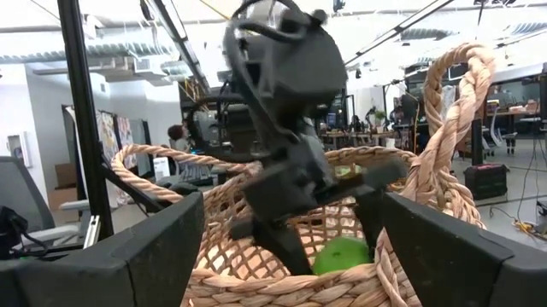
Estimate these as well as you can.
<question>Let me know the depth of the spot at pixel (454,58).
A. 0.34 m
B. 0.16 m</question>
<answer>B</answer>
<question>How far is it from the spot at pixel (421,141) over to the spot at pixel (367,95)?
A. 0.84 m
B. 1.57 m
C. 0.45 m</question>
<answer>B</answer>
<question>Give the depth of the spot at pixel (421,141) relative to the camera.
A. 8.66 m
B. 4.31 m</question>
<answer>B</answer>
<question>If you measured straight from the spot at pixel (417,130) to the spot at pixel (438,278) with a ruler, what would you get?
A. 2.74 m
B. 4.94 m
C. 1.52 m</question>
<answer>B</answer>
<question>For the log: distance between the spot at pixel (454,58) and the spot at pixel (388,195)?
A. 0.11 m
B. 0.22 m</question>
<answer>A</answer>
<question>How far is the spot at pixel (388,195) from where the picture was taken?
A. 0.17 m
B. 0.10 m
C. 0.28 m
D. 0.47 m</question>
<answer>B</answer>
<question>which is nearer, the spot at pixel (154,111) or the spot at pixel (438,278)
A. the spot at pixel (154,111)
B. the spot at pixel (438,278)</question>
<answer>B</answer>
